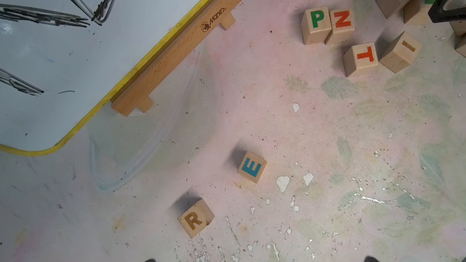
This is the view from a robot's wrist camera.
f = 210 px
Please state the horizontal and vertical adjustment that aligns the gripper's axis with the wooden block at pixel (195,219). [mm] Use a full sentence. In gripper coordinates, pointing the fingers straight at the wooden block at pixel (195,219) calls for a shift of 78 millimetres left and 104 millimetres down.
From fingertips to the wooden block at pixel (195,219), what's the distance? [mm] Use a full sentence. The distance separating the wooden block at pixel (195,219) from the fingertips is 179 millimetres.
